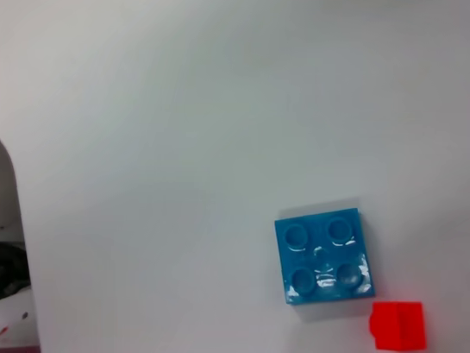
**Distance of the blue block at (325, 266) from the lens? Answer in centimeters.**
That's 18.9 cm.

**Would you mind estimating how wide the blue block at (325, 266) is? Answer in centimeters.**
That'd be about 3.0 cm.

